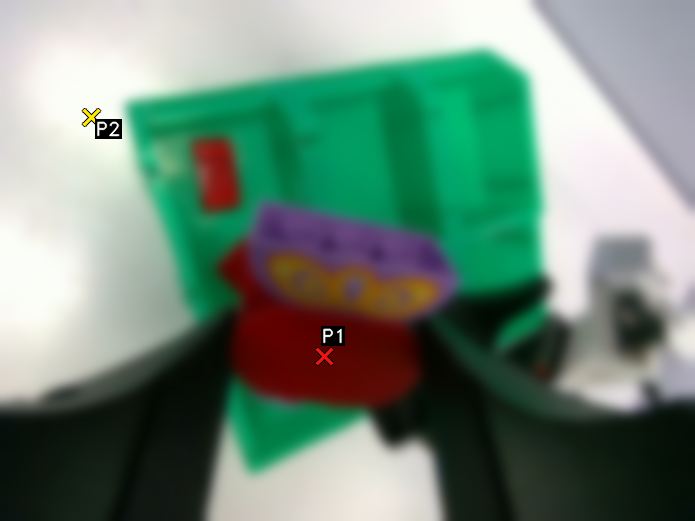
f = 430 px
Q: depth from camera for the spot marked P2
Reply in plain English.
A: About 33.1 cm.
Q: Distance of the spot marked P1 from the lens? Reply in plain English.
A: That's 13.7 cm.
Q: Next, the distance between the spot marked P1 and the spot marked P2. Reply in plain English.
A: The distance is about 31.0 cm.
